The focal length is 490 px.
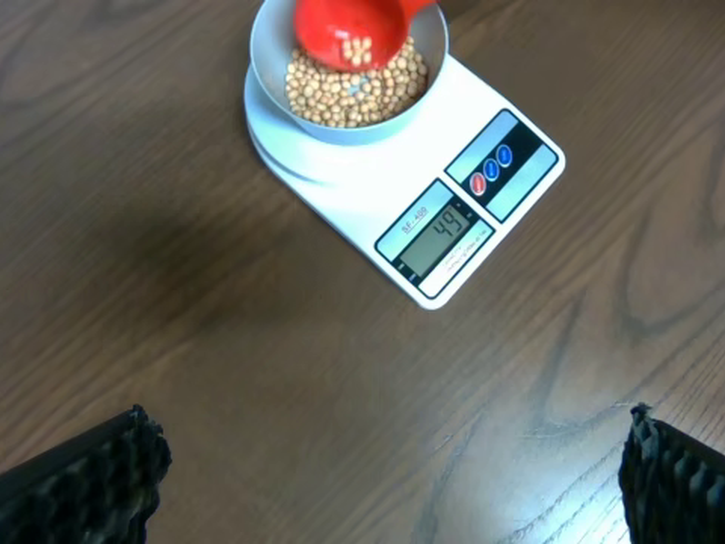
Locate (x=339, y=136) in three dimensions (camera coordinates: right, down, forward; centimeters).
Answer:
(-1.4, -8.3, 30.3)

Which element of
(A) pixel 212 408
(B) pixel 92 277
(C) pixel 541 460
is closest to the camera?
(C) pixel 541 460

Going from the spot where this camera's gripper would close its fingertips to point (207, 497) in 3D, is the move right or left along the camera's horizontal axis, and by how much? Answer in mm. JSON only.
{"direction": "left", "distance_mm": 106}

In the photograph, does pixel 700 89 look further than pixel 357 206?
Yes

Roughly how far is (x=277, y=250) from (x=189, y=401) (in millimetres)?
119

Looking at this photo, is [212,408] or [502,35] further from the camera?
[502,35]

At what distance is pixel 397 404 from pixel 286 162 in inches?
7.06

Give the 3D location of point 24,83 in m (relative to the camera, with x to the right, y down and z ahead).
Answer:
(-0.266, -0.149, 0.404)

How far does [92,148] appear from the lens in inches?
15.26

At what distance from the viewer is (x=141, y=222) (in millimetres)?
372

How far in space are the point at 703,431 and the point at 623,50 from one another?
0.965ft

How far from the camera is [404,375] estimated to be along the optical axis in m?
0.335

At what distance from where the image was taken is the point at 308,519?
1.047 feet

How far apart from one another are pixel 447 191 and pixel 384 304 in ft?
0.298

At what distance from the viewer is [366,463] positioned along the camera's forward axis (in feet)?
1.064

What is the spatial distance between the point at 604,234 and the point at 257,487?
29.9 centimetres

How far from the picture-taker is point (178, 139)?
0.385 m

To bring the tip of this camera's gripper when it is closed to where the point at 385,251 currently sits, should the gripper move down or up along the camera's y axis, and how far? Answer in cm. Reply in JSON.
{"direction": "up", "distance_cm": 4.8}

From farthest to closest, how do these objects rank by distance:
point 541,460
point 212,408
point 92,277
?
point 92,277 → point 212,408 → point 541,460

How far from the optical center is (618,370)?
0.326 metres

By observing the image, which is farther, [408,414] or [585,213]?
[585,213]

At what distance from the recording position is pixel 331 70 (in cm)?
33.0

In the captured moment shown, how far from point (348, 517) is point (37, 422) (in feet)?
0.721

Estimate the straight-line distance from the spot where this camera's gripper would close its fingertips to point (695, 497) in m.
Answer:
0.052

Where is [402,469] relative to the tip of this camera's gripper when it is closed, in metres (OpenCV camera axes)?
(0.021, 0.096, 0.227)

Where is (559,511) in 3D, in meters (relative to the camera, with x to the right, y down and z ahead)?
(0.129, 0.156, 0.309)

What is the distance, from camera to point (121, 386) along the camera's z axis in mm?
346
